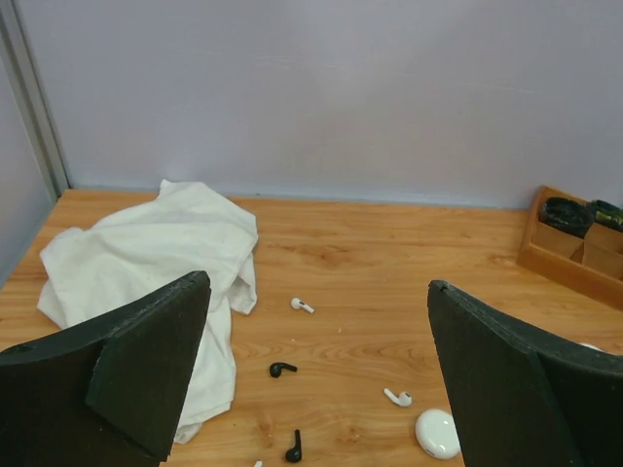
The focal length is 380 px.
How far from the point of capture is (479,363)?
0.325 feet

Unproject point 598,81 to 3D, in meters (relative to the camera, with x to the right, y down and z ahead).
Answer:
(0.503, -0.279, 0.673)

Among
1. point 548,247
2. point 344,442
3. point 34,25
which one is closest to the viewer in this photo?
point 344,442

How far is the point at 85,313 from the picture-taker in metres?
0.41

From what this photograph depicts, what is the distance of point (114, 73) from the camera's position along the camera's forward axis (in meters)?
0.56

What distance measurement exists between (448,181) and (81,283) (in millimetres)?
664

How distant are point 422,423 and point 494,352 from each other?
0.36m

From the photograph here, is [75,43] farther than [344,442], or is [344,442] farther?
[75,43]

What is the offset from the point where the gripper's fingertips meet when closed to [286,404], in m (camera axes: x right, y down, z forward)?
(-0.033, 0.165, 0.265)

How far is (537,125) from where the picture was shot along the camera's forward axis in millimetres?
720

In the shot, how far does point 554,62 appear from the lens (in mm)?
640

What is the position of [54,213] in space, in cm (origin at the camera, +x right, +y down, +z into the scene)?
(-41.3, -3.7, 58.9)

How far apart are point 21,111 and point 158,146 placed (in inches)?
7.46

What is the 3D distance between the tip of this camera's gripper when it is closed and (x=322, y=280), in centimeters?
42.0

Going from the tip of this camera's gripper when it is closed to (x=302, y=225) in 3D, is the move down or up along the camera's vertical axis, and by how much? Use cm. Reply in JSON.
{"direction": "up", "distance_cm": 3.9}

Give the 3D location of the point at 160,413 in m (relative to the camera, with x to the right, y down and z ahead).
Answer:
(-0.044, 0.050, 0.106)

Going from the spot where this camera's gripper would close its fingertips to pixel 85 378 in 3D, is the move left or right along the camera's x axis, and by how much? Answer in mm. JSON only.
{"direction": "left", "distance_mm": 44}

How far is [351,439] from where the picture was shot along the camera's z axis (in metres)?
0.40

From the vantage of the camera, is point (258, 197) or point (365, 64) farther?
point (258, 197)

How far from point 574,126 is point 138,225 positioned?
2.605ft

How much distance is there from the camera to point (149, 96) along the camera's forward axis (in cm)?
59.3

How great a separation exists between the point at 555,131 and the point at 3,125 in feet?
3.01

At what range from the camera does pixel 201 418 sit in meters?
0.38

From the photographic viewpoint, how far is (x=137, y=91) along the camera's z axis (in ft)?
1.92

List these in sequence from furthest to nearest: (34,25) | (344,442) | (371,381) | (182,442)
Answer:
(34,25) → (371,381) → (344,442) → (182,442)

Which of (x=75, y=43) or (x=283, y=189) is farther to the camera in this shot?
(x=283, y=189)

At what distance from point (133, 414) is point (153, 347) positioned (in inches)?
0.65
